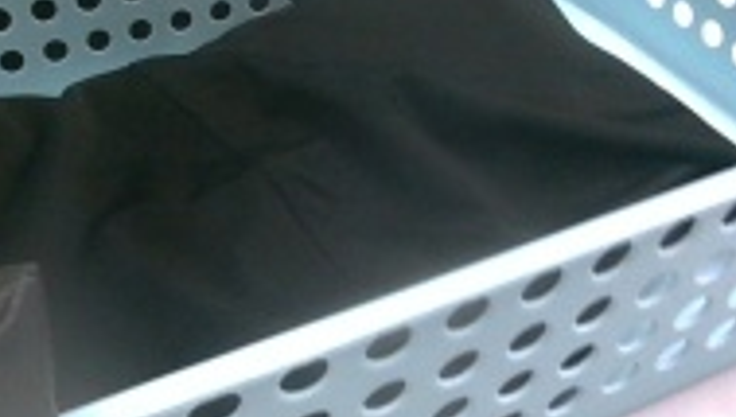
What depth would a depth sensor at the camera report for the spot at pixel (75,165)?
Approximately 24.0 cm.
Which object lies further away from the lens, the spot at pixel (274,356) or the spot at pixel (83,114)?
The spot at pixel (83,114).
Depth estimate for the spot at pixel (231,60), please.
Approximately 26.6 cm.
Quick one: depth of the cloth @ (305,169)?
Approximately 23.9 cm.
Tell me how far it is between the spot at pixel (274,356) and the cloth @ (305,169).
Approximately 12.3 cm.
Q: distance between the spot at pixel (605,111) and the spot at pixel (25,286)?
Approximately 20.2 cm.
